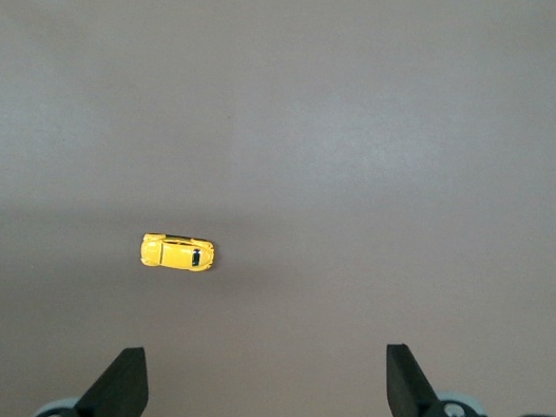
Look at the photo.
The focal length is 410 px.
At which pixel can you see the car, and how far away, in millimeters? (x=178, y=252), 580 millimetres
Where in the image do you see the table, and how far from the camera (in millimeters)? (x=267, y=365), 631 millimetres
